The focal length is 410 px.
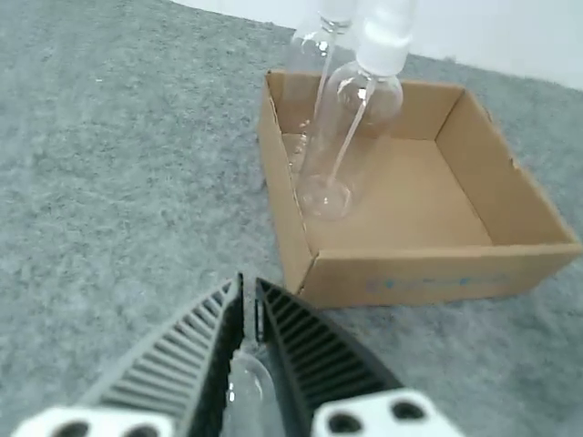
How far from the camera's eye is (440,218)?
0.372 m

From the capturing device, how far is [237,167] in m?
0.349

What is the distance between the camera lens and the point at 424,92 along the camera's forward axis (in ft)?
1.277

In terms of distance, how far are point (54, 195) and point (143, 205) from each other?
63 mm

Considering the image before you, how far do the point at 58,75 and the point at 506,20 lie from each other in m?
0.511

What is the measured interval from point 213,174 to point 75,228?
11.1cm

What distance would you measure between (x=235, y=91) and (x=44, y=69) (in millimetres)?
174

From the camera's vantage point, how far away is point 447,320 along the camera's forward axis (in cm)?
29.8

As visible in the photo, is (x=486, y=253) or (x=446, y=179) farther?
(x=446, y=179)

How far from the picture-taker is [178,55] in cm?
42.7

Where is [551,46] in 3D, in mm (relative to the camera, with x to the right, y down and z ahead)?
(336, -225, 527)

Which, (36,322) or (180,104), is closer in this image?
(36,322)

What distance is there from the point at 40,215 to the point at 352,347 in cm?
27.4

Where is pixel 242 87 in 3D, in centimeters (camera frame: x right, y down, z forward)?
(-4.7, -13.5, 41.4)

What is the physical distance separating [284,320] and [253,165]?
25.3 cm

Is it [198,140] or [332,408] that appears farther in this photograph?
[198,140]

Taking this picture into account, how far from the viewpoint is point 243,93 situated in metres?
0.409

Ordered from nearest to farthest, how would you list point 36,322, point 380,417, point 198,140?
point 380,417
point 36,322
point 198,140

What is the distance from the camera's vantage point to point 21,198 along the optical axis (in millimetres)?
295

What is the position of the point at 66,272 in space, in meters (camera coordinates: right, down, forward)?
(-0.147, 0.034, 0.273)

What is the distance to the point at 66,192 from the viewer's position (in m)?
0.305

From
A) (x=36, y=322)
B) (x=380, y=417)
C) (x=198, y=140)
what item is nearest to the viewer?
(x=380, y=417)

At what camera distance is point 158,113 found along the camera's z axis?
14.64 inches
